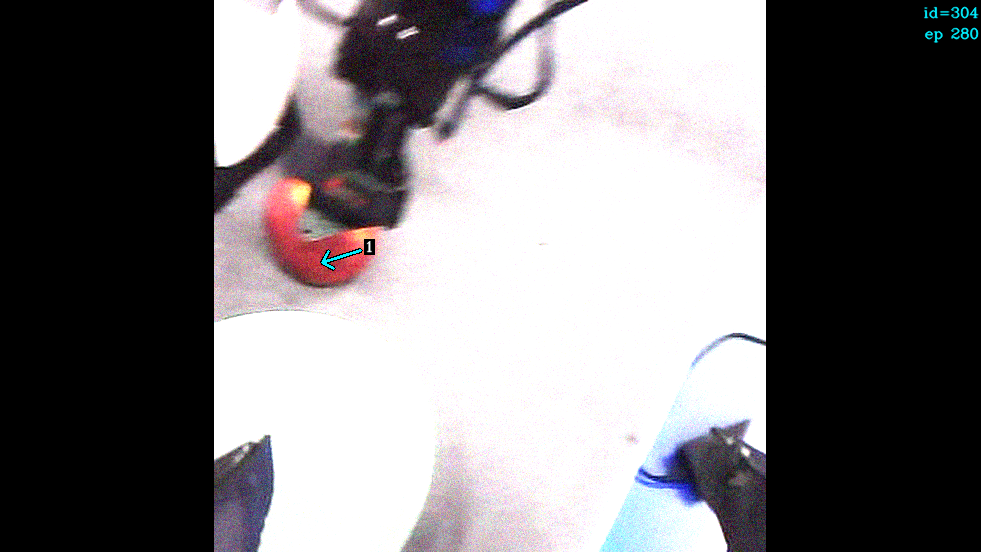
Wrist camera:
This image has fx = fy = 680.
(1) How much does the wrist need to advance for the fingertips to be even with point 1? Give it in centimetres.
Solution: 32.5
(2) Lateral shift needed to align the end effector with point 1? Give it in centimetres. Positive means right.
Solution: -11.2
